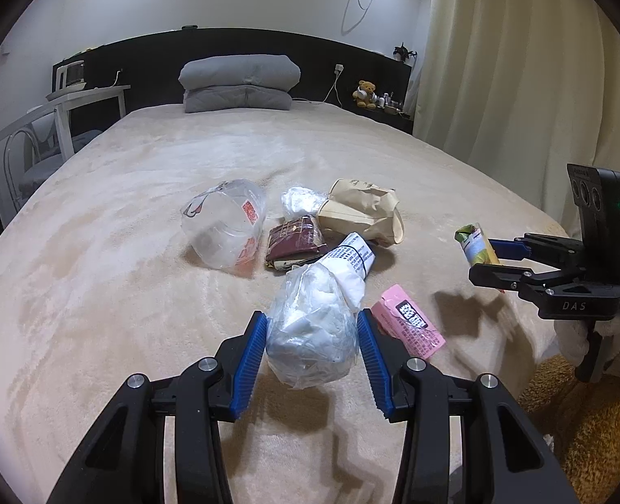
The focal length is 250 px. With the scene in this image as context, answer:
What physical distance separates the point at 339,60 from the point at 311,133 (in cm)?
149.1

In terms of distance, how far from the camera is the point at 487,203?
0.496 metres

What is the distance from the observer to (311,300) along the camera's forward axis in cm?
10.5

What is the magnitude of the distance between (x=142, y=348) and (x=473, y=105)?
2031mm

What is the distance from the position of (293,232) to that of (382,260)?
9.9 centimetres

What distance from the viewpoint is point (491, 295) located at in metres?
0.247

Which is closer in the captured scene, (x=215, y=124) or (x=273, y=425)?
(x=273, y=425)

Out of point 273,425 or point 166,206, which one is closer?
point 273,425

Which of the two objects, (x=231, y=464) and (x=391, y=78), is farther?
(x=391, y=78)

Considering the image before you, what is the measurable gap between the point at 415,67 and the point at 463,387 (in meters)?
2.666

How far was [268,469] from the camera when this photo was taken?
109 millimetres

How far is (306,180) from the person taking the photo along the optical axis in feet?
1.273

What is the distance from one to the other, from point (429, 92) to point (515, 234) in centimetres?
182.4

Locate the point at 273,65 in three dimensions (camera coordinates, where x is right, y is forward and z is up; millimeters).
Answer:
(-211, 1136, 1062)

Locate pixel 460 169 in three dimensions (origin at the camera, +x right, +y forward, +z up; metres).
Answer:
(0.506, 0.711, 0.282)

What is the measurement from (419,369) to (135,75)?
6.624 ft

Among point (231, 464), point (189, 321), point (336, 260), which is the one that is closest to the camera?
point (231, 464)

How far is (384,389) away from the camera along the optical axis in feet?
0.227

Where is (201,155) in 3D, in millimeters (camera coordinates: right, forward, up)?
(-231, 472, 205)

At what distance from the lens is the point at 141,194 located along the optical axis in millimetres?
307

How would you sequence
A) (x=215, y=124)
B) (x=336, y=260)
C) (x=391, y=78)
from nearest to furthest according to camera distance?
1. (x=336, y=260)
2. (x=215, y=124)
3. (x=391, y=78)

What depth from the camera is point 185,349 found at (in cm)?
14.6

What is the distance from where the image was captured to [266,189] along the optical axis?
0.352 m
